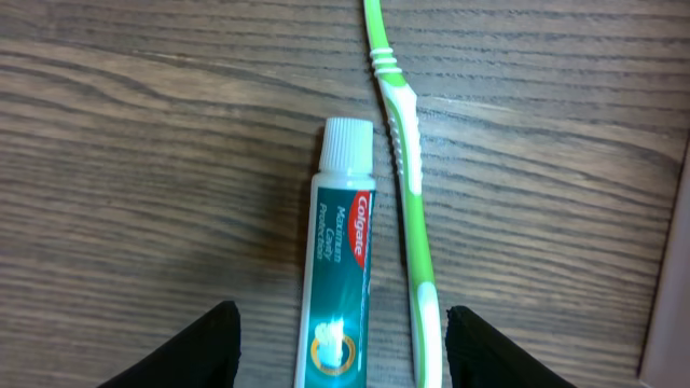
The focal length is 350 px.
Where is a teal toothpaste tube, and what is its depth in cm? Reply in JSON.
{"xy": [334, 327], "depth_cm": 11.2}
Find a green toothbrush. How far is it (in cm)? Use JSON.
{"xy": [396, 91], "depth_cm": 11.7}
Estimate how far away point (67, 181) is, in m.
0.12
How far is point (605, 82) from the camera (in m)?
0.13
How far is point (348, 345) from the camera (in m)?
0.11
